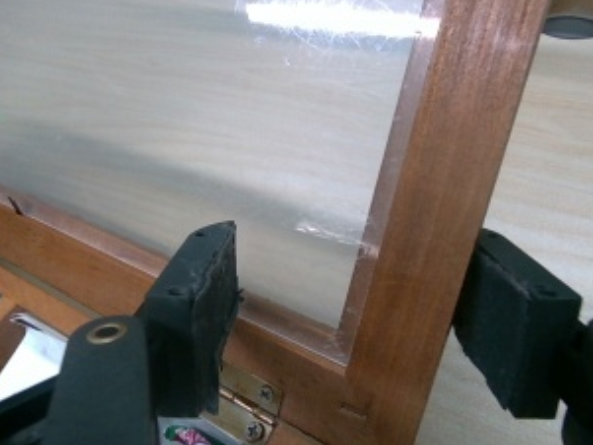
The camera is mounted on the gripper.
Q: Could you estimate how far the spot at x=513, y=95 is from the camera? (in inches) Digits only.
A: 2.9
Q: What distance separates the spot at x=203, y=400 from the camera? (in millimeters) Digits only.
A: 75
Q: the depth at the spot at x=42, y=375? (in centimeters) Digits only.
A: 13.2
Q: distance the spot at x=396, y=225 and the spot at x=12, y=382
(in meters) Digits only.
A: 0.127
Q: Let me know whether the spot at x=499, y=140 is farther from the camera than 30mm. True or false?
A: True.
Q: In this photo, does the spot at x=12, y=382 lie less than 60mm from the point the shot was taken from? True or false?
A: False.
